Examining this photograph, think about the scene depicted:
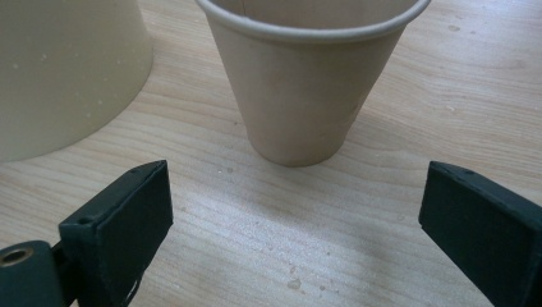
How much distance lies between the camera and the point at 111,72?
147 millimetres

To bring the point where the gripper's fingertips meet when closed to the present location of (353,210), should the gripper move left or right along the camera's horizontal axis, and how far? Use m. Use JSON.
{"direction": "right", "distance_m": 0.030}

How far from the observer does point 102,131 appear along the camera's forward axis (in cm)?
15.7

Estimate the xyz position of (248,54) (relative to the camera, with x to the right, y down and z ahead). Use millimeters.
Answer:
(-6, -27, 77)

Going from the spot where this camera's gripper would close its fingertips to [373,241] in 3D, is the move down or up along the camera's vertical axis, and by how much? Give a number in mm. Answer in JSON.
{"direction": "down", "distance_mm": 32}

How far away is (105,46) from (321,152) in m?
0.120

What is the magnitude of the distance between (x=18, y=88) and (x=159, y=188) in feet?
0.296

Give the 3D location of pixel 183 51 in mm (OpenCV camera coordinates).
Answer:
(-59, -69, 189)

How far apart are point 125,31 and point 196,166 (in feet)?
0.275

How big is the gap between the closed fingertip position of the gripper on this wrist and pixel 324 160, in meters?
0.035

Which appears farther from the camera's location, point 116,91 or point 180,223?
point 116,91

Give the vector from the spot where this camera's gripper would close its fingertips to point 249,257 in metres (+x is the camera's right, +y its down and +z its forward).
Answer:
(-0.018, 0.039, 0.007)

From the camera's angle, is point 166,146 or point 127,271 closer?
point 127,271

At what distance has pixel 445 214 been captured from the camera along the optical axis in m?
0.077

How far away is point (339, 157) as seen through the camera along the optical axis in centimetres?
14.3

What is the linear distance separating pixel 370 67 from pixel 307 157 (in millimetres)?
59

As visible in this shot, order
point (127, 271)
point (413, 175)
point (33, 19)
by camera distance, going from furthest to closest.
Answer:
point (413, 175)
point (33, 19)
point (127, 271)

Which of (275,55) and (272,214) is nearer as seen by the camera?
(275,55)

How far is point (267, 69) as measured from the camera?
7.9 cm

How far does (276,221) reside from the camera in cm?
12.7

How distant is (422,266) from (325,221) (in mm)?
44

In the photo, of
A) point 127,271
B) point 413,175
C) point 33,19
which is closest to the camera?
point 127,271

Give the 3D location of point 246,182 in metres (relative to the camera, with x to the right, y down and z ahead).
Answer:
(-0.012, 0.014, 0.138)

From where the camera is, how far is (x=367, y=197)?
0.434 ft

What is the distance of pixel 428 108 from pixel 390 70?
0.113 ft

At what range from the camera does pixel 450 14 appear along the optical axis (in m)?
0.204

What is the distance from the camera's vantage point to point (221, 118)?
0.159 meters
